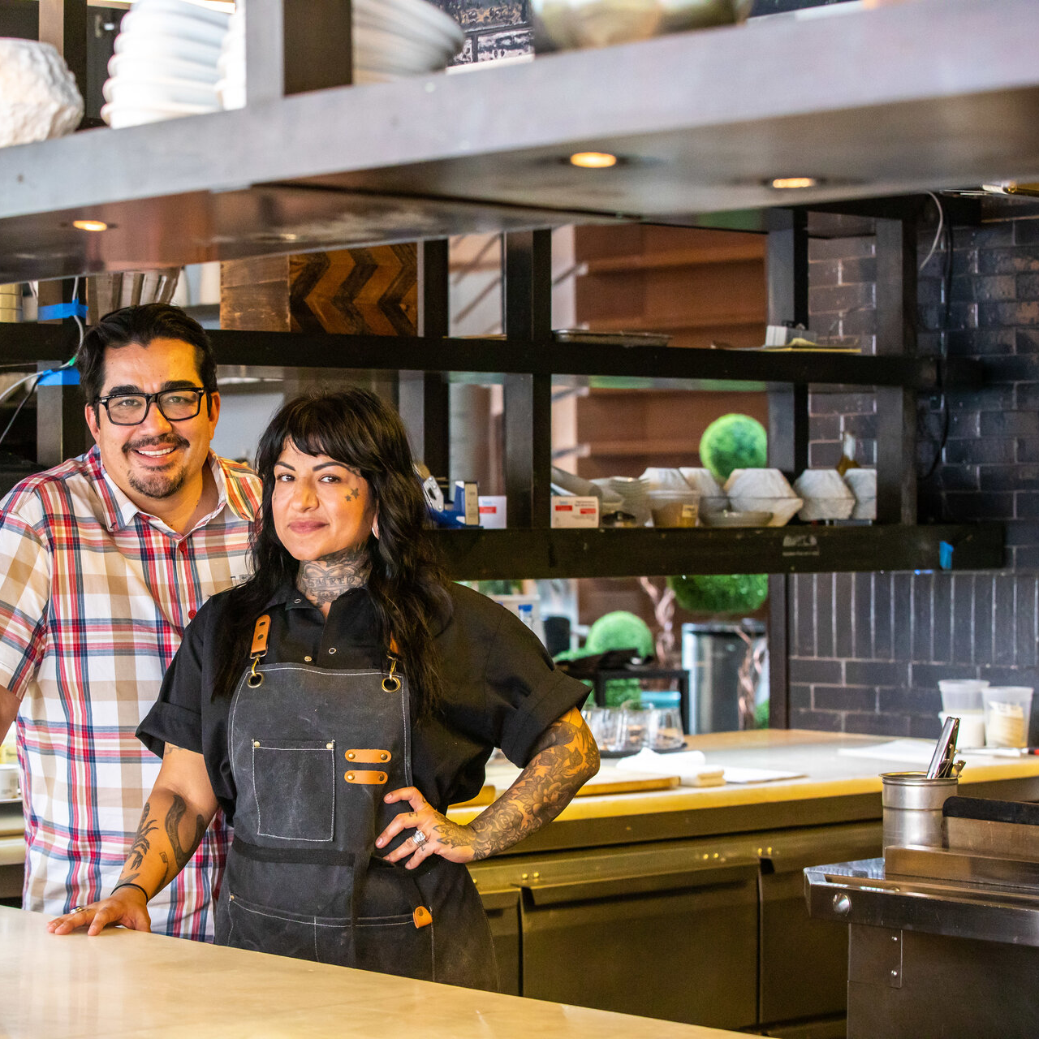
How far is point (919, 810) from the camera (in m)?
3.461
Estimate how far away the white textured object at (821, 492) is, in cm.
530.5
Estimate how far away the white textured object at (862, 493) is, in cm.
550.8
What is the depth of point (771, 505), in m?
5.109
